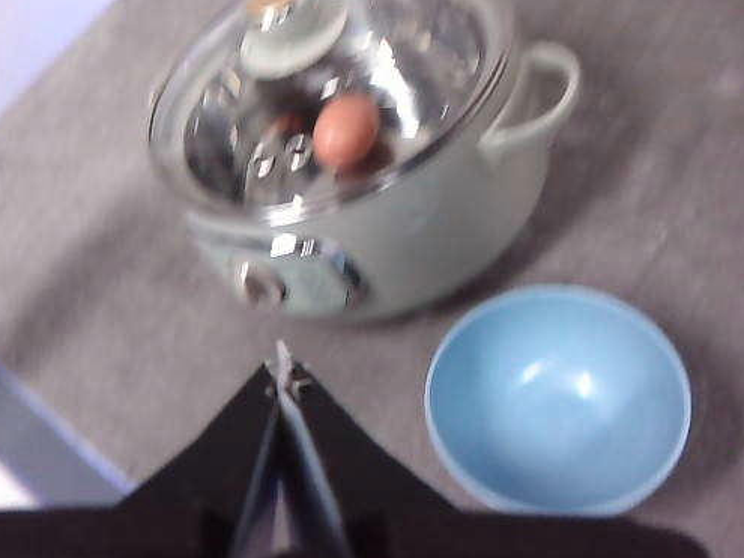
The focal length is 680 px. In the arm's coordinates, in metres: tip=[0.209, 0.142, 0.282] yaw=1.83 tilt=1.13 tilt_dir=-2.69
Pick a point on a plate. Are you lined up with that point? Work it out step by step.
Plate: pixel (558, 400)
Where the gripper would land if it went straight down: below the image
Offset right in the image ~ 0.063 m
Offset up in the image ~ 0.115 m
Image right, in the arm's axes = (cos(yaw), sin(yaw)) = (cos(1.83), sin(1.83)) = (-0.256, 0.967)
Image up, in the arm's axes = (-sin(yaw), cos(yaw)) = (-0.967, -0.256)
Move = offset right * image right + offset up * image up = 0.063 * (-0.256, 0.967) + 0.115 * (-0.967, -0.256) = (-0.127, 0.031) m
Goal = tip + move = (0.209, 0.142) + (-0.127, 0.031) = (0.082, 0.173) m
Distance to move = sqrt((-0.127)**2 + 0.031**2) = 0.131 m
Lined up (within 0.02 m)? 0.131 >= 0.02, so no
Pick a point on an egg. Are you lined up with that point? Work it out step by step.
Egg: pixel (347, 128)
Where the gripper would land if it went straight down: below the image
Offset right in the image ~ -0.022 m
Offset up in the image ~ 0.291 m
Image right, in the arm's axes = (cos(yaw), sin(yaw)) = (cos(1.83), sin(1.83)) = (-0.256, 0.967)
Image up, in the arm's axes = (-sin(yaw), cos(yaw)) = (-0.967, -0.256)
Move = offset right * image right + offset up * image up = -0.022 * (-0.256, 0.967) + 0.291 * (-0.967, -0.256) = (-0.276, -0.096) m
Goal = tip + move = (0.209, 0.142) + (-0.276, -0.096) = (-0.067, 0.046) m
Distance to move = sqrt((-0.276)**2 + (-0.096)**2) = 0.292 m
Lined up (within 0.02 m)? 0.292 >= 0.02, so no
